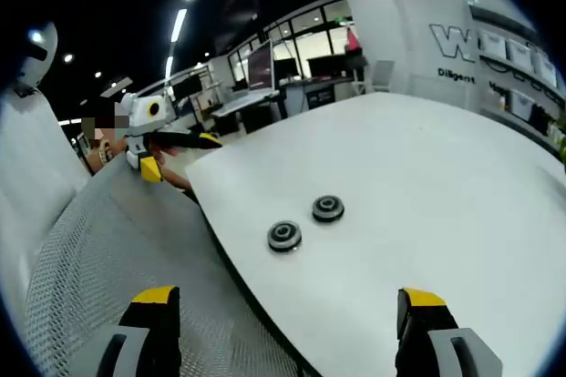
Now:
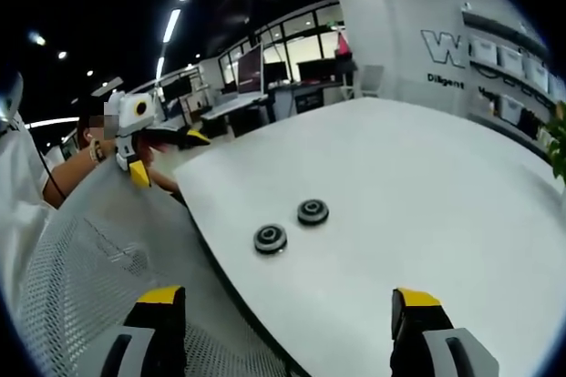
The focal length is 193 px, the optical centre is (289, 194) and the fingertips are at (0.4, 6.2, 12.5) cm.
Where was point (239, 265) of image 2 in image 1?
[252, 263]
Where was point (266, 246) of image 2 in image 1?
[280, 243]
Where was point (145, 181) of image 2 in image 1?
[157, 176]
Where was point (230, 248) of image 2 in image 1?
[242, 245]
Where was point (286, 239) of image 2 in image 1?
[301, 237]
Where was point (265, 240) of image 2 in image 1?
[279, 238]
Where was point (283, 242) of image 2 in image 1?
[297, 240]
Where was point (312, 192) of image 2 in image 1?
[326, 188]
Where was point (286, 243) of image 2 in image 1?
[300, 241]
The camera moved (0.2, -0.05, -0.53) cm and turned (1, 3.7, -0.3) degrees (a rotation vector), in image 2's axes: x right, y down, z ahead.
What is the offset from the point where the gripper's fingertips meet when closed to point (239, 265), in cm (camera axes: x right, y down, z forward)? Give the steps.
Same point in image 1: (252, 263)
Lens distortion: small
Without the rotation = (252, 263) rotated by (-1, -3.7, 0.3) degrees = (238, 268)
Shift in y = 268 - 265 = 3 px, too small to triangulate
Estimated depth: about 22.7 cm
Right of the camera: about -6.4 cm
Down from the camera: about 9.1 cm
Offset = (right, down, depth) - fingertips = (-6.4, 9.1, 22.7) - (0.4, 6.2, 12.5) = (-6.8, 2.9, 10.2) cm
Between the fingers? no
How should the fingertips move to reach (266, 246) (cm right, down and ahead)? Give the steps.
Same point in image 1: (280, 243)
Lens distortion: small
Without the rotation = (280, 243) rotated by (-1, -3.7, 0.3) degrees = (267, 247)
Shift in x = 267 - 266 = 1 px, too small to triangulate
Estimated depth: about 22.6 cm
Right of the camera: about -2.8 cm
Down from the camera: about 6.3 cm
Offset = (right, down, depth) - fingertips = (-2.8, 6.3, 22.6) - (0.4, 6.2, 12.5) = (-3.2, 0.1, 10.1) cm
Between the fingers? no
